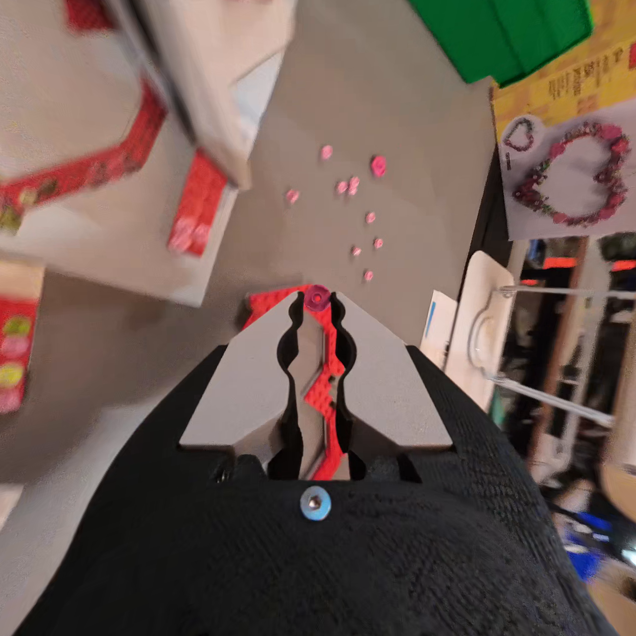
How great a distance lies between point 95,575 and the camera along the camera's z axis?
43 millimetres

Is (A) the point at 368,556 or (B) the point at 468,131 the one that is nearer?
(A) the point at 368,556

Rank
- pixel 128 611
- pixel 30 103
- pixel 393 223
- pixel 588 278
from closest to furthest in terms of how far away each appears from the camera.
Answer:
pixel 128 611, pixel 30 103, pixel 393 223, pixel 588 278

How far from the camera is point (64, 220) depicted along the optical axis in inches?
4.83

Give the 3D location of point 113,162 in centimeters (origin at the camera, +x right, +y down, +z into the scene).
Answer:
(-9.9, -7.5, 12.9)

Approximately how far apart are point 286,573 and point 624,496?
44.2 cm

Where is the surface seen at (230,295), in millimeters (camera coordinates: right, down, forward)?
(-57, -15, 173)

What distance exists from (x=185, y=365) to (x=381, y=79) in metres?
0.273

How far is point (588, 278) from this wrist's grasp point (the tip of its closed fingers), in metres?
1.742

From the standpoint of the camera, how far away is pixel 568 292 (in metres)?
0.323

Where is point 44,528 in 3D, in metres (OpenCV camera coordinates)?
(-0.136, 0.105, 0.133)

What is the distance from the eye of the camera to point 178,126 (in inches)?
5.57

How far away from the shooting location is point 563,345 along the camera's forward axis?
3.929 ft

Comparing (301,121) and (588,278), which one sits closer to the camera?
(301,121)

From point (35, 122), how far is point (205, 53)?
0.278 feet

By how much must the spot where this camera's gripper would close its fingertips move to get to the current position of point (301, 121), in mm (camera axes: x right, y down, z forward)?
(-11, -124, 33)

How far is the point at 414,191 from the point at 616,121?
219 millimetres

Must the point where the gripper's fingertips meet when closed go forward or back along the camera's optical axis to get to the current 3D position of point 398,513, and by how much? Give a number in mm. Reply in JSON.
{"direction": "back", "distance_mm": 105}

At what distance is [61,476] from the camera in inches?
5.30

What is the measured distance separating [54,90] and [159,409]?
148mm

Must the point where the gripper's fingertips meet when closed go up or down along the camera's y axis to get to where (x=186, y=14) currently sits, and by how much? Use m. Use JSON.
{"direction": "up", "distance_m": 0.081}

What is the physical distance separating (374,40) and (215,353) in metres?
0.278

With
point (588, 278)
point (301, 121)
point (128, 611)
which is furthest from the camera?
point (588, 278)

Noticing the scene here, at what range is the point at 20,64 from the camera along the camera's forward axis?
10.8 centimetres

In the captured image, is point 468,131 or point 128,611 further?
point 468,131

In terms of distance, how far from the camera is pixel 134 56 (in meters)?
0.128

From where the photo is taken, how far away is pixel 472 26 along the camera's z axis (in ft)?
0.772
